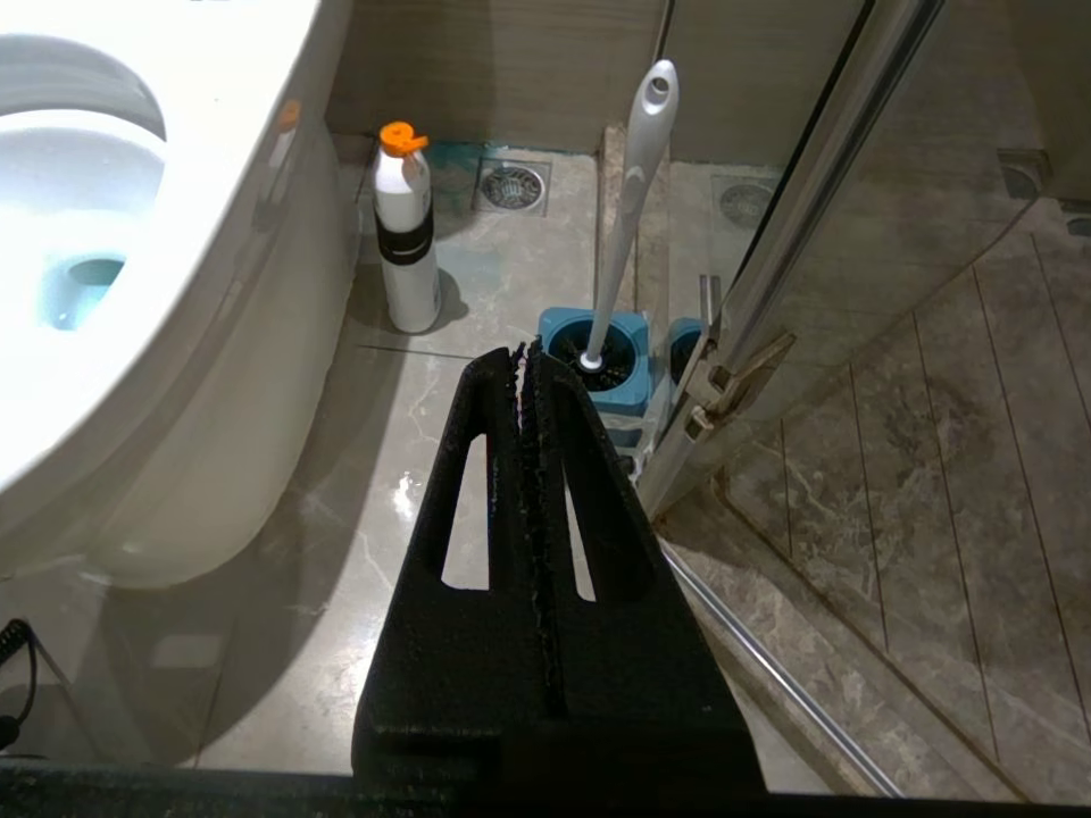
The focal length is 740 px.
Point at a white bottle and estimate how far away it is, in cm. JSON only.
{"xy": [402, 172], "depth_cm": 68.1}
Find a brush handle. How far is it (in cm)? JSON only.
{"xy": [655, 100], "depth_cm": 43.1}
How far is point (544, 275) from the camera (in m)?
0.927
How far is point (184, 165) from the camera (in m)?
0.463
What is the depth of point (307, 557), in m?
0.754
